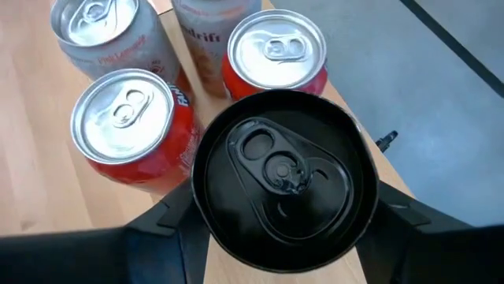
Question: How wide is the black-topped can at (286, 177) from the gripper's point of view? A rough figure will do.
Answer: Looks like 5 cm.

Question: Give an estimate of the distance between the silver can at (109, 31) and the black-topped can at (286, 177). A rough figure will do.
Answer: 15 cm

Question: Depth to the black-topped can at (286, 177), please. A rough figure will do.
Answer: Around 8 cm.

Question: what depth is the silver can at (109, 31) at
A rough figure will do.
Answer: Estimated at 15 cm.

